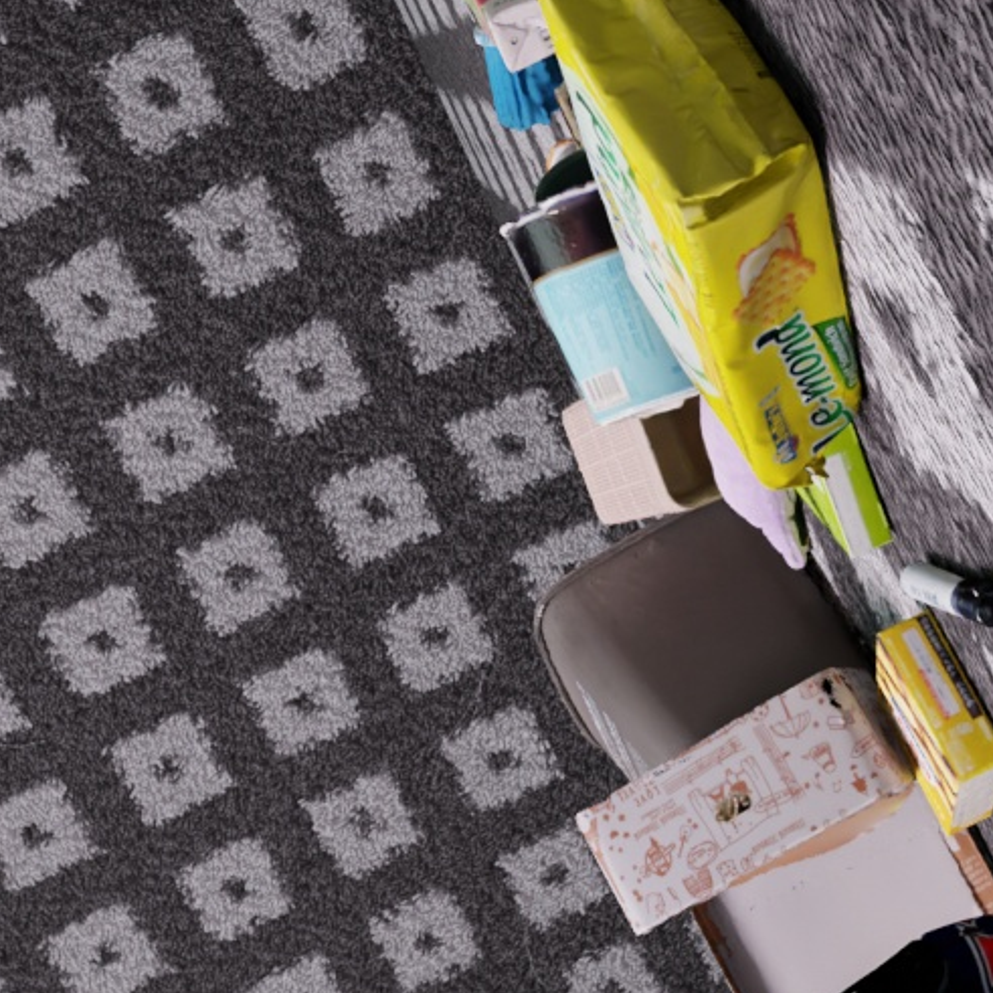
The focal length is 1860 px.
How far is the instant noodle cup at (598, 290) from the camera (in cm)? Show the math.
Opposite edges: (543, 201), (647, 417)
Actual span ≈ 12.8 cm
Span in pixels = √((647 − 543)² + (417 − 201)²) = 240 px
Depth = focal length × actual span / span in pixels = 1860 × 12.8 / 240 = 99.2 cm
